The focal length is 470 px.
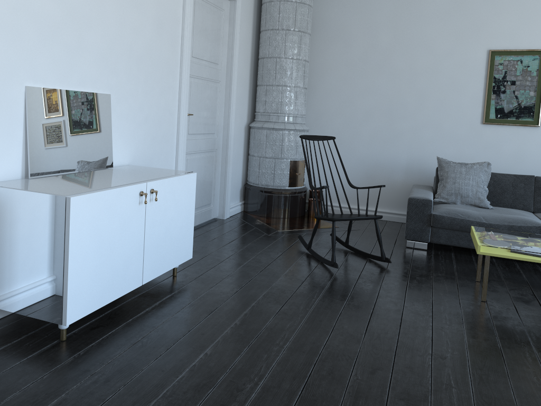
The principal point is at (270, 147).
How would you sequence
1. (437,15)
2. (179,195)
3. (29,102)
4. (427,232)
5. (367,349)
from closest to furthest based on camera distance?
(367,349) → (29,102) → (179,195) → (427,232) → (437,15)

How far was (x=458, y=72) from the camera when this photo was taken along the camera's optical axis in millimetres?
5229

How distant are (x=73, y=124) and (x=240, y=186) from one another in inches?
113

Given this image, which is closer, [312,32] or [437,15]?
[437,15]

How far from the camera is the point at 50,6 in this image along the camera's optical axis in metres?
2.64

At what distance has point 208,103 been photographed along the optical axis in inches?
184

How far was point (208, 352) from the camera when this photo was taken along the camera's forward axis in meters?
2.25

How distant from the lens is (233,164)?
207 inches

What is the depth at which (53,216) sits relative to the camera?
2.17 meters

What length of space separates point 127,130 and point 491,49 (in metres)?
3.98

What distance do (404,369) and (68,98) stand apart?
7.79 feet

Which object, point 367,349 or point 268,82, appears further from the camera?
point 268,82

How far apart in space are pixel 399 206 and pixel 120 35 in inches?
147

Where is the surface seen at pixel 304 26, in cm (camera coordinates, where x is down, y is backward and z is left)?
(-139, -532, -38)

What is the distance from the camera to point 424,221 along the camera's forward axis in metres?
4.31

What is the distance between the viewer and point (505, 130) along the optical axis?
5.10m

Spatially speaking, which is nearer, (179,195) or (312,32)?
(179,195)

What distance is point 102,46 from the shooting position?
3.07 metres

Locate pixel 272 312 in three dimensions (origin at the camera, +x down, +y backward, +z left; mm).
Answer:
(978, -2756, -11)

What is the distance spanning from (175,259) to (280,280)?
76 centimetres

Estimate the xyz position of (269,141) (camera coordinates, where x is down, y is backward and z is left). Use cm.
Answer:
(-7, -530, 2)

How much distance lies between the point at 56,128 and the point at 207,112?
206 cm

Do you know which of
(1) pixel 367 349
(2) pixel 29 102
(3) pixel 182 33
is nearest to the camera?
(1) pixel 367 349
